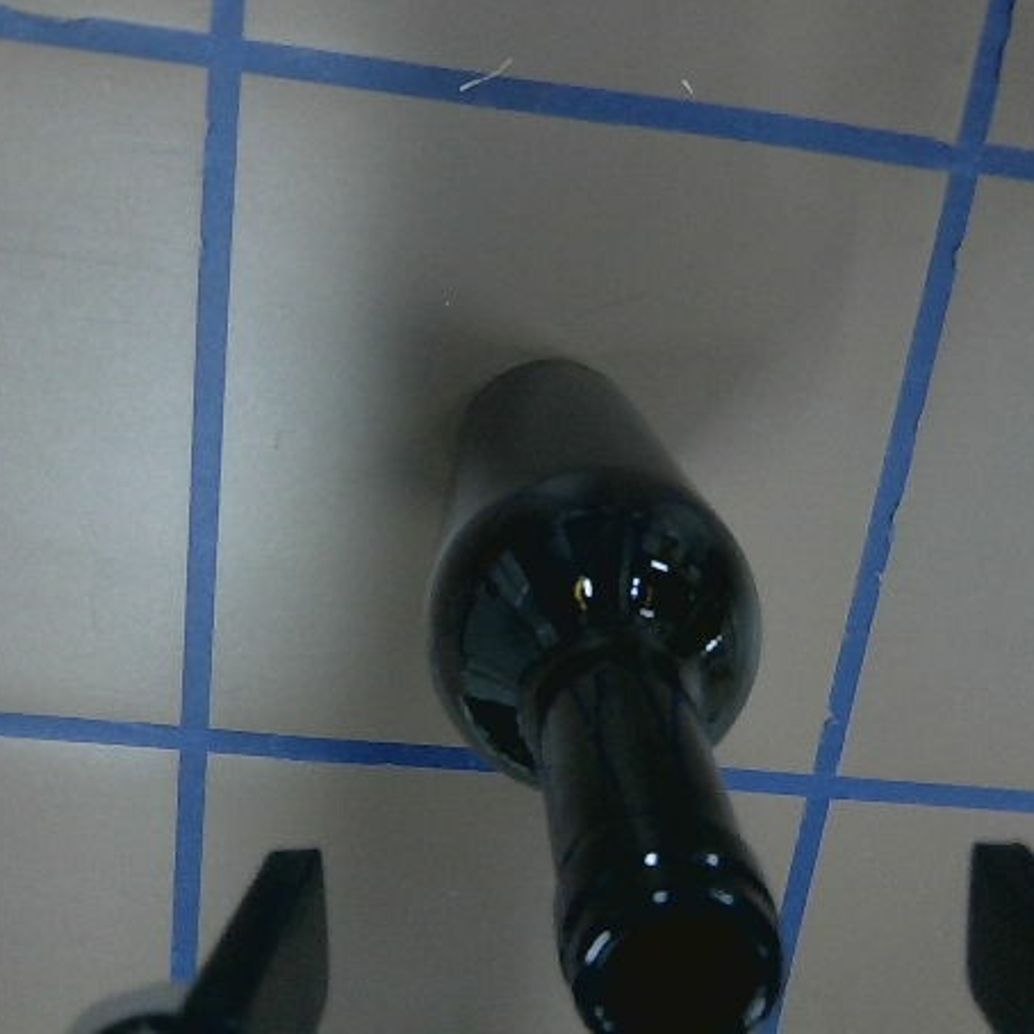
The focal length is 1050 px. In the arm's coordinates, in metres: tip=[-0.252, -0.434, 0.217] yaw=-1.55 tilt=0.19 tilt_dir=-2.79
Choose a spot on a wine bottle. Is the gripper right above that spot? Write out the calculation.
Wine bottle: pixel (593, 606)
Where the gripper would land: (638, 869)
Gap right in the picture ≈ -0.003 m
Gap up in the picture ≈ 0.023 m
Picture right, in the arm's axes = (cos(yaw), sin(yaw)) = (cos(-1.55), sin(-1.55)) = (0.021, -1.000)
Picture up, in the arm's axes = (-sin(yaw), cos(yaw)) = (1.000, 0.021)
Move = gap right × picture right + gap up × picture up = -0.003 × (0.021, -1.000) + 0.023 × (1.000, 0.021) = (0.023, 0.003) m
Goal = tip + move = (-0.252, -0.434) + (0.023, 0.003) = (-0.229, -0.431) m
Length of the move = √(0.023² + 0.003²) = 0.023 m
Lined up (within 0.02 m)? 0.023 ≥ 0.02, so no
